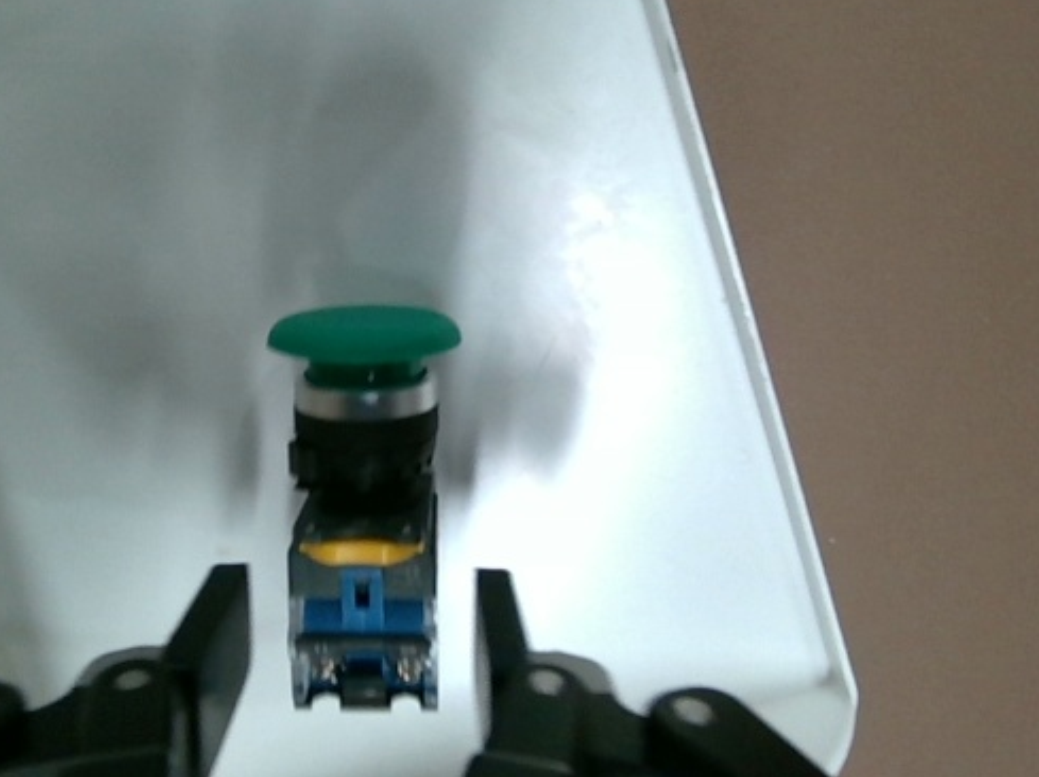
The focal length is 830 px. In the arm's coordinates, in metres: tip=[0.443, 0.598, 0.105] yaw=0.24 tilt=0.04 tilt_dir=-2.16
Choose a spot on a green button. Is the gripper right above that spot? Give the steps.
Green button: pixel (364, 465)
Spot straight below the gripper: (371, 581)
Offset right in the picture ≈ -0.002 m
Offset up in the picture ≈ 0.024 m
Picture right, in the arm's axes = (cos(yaw), sin(yaw)) = (cos(0.24), sin(0.24)) = (0.971, 0.238)
Picture up, in the arm's axes = (-sin(yaw), cos(yaw)) = (-0.238, 0.971)
Move = offset right × picture right + offset up × picture up = -0.002 × (0.971, 0.238) + 0.024 × (-0.238, 0.971) = (-0.008, 0.023) m
New position = tip + move = (0.443, 0.598) + (-0.008, 0.023) = (0.435, 0.621) m
Length of the move = √((-0.008)² + 0.023²) = 0.024 m
Lined up (within 0.02 m)? 0.024 ≥ 0.02, so no
